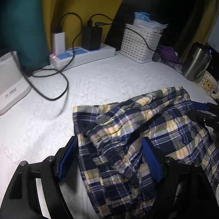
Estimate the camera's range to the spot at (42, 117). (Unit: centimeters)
~12.8cm
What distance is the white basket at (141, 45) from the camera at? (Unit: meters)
~0.253m
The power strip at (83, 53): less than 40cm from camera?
Yes
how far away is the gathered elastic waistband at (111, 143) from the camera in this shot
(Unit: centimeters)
~9.1cm
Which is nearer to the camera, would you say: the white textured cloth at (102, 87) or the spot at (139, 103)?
The spot at (139, 103)
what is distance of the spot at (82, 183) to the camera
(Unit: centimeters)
~8.9cm
